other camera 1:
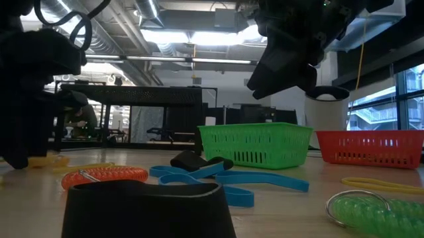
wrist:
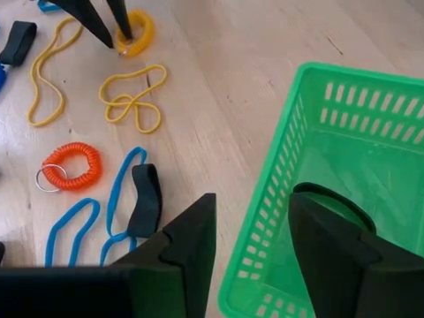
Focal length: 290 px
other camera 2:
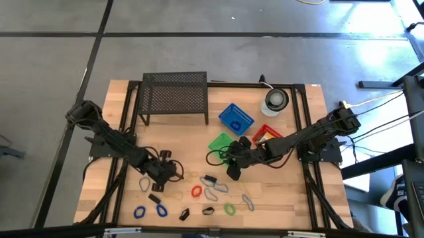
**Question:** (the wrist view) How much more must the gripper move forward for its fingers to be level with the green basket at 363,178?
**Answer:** It's 9.0 cm.

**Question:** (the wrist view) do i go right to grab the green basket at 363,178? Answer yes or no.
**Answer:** Yes.

